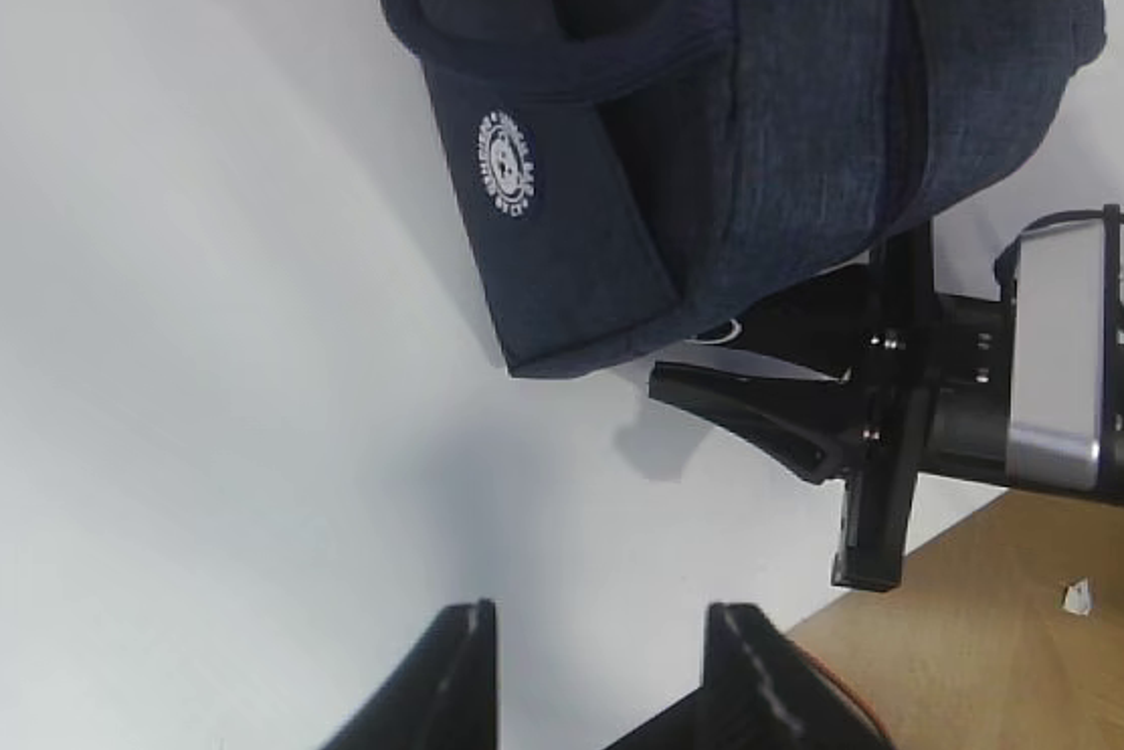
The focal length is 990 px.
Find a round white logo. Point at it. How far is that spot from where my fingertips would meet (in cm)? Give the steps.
Where the fingertips would meet: pixel (607, 707), depth: about 12.0 cm
Round white logo: pixel (506, 158), depth: about 32.8 cm
Ahead = object depth - fingertip depth = 32.8 - 12.0 = 20.8 cm
Right of the fingertips: about -2.9 cm
Down from the fingertips: about -12.0 cm
Straight-line distance = sqrt(ahead^2 + right^2 + down^2) = sqrt(20.8^2 + (-2.9)^2 + (-12.0)^2) = 24.2 cm
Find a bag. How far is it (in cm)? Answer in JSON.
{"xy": [680, 138], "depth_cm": 24.7}
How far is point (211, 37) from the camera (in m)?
0.36
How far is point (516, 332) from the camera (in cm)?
36.4
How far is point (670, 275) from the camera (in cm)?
27.7
